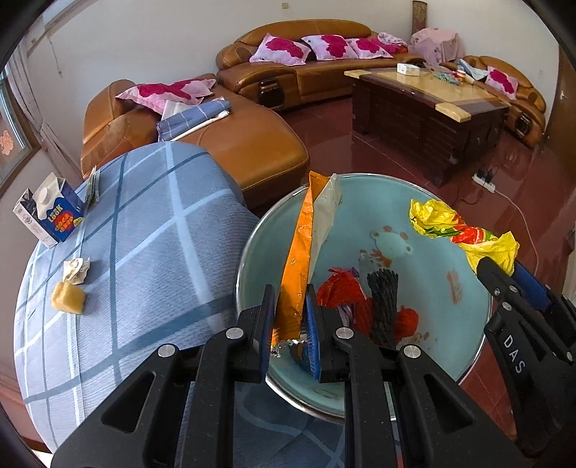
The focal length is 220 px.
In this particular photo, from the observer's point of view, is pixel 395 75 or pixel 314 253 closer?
pixel 314 253

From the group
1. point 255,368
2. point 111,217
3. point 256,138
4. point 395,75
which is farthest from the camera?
point 395,75

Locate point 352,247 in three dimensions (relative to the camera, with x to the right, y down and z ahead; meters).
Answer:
(0.090, 0.015, 0.300)

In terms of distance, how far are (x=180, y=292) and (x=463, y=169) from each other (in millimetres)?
1527

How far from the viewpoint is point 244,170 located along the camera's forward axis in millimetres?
715

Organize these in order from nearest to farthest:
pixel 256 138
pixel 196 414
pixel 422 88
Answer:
pixel 196 414 → pixel 256 138 → pixel 422 88

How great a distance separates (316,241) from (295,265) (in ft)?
0.094

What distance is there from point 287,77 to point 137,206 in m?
1.693

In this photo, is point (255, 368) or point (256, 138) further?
point (256, 138)

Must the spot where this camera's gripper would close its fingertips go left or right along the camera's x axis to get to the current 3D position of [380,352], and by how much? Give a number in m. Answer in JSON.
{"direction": "right", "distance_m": 0.033}

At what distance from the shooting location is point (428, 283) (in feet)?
0.739

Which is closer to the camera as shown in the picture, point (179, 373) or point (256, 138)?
point (179, 373)

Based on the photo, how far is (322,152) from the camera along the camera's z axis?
1286mm

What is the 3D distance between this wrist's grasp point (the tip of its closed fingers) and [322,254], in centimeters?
16.4

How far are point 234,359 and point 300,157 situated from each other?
76.7 cm

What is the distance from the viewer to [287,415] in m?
0.175

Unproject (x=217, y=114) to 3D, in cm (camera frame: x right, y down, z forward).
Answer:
(-33.2, -56.9, 88.7)

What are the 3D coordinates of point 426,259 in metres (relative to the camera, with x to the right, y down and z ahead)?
(0.164, 0.027, 0.226)

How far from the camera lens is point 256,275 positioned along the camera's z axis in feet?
0.610

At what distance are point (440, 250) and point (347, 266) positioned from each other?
146mm

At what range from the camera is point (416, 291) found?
25.0 cm

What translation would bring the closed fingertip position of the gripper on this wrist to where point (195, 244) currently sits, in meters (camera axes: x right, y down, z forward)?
(-0.078, -0.028, 0.046)

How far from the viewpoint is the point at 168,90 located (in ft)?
3.358

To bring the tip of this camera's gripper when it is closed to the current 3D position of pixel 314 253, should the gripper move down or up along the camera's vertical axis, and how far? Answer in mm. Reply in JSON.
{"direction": "up", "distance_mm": 24}

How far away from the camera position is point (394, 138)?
1.107 m

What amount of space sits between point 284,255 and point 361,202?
0.105 m

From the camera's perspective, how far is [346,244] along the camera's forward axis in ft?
0.964
